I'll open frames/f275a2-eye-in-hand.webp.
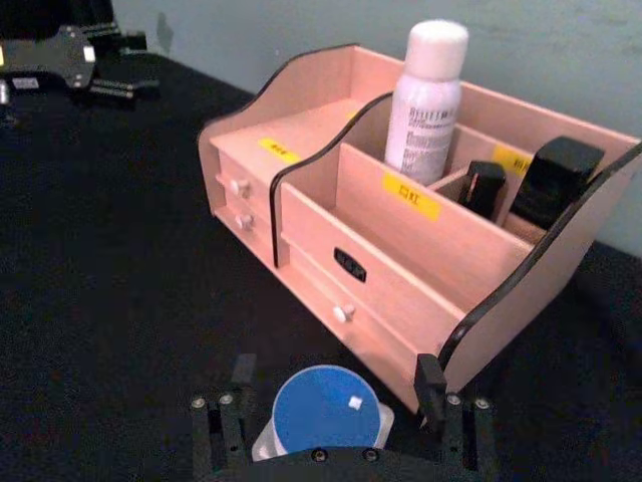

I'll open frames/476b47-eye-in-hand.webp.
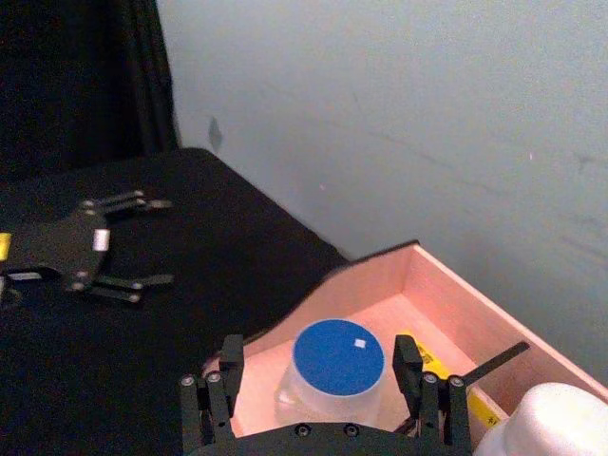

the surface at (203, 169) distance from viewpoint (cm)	72.3
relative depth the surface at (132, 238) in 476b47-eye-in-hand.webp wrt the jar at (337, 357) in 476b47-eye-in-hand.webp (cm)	32.5
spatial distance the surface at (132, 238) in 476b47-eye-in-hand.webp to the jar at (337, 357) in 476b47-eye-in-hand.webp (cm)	42.1
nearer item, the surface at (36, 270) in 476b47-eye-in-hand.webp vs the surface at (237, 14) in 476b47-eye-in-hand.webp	surface at (36, 270) in 476b47-eye-in-hand.webp
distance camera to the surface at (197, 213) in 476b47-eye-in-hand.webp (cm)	59.3
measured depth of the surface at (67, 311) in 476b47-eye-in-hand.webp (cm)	41.4
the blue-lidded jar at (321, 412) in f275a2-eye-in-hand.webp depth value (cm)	19.3
